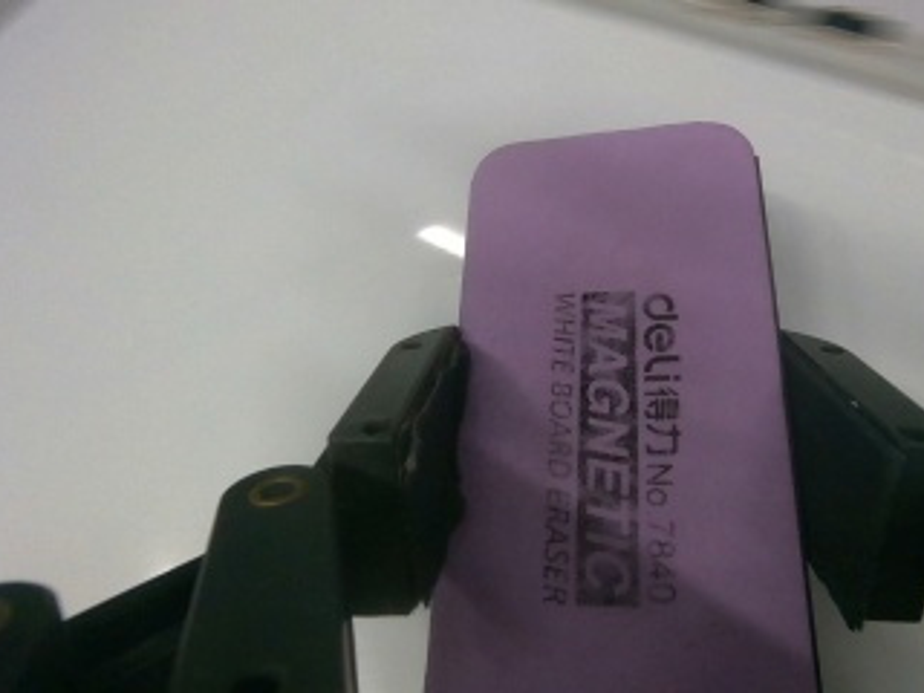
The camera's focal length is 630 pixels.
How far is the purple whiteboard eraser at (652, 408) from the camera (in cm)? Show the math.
Actual size ~ 4.2 cm
Edges: (466, 408), (783, 408)
Size in pixels = 783 - 466 = 317 px
Depth = focal length * actual size / size in pixels = 630 * 4.2 / 317 = 8.3 cm
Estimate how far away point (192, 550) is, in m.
0.125
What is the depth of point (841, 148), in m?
0.138
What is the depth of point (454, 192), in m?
0.148
